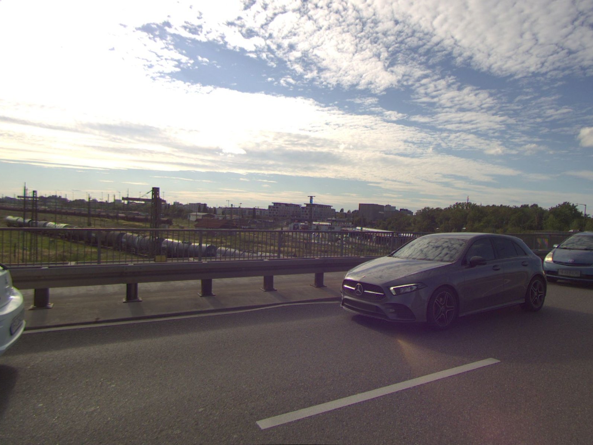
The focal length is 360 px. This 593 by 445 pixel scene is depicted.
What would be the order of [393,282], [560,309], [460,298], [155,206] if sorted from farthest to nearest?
[155,206] → [560,309] → [460,298] → [393,282]

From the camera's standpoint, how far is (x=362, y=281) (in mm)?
5721

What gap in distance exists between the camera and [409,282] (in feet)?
17.5

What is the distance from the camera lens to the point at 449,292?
5507mm

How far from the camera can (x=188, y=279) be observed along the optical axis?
26.2ft

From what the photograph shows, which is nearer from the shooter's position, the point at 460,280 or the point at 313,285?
the point at 460,280

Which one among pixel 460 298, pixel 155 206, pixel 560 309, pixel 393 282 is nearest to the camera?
pixel 393 282

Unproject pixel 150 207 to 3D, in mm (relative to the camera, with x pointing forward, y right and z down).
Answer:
(25334, -10081, -987)

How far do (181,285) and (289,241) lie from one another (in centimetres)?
430

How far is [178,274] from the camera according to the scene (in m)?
6.55

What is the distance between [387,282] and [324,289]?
104 inches

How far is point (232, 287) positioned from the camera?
295 inches

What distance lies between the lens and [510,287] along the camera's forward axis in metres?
6.30

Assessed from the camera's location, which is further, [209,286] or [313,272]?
[313,272]

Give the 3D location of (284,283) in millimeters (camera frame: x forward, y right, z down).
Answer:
(8010, -268, 1289)

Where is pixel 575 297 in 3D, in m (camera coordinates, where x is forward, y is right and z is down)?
(7.87, 6.07, 1.57)

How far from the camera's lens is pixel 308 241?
11.4 metres

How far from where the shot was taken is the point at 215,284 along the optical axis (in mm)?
7610

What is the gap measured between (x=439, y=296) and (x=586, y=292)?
19.7 ft

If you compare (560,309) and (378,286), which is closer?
(378,286)

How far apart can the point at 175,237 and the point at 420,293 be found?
6503mm

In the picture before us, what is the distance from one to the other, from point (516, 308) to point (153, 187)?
2363 cm

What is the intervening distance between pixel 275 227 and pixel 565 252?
8223 millimetres
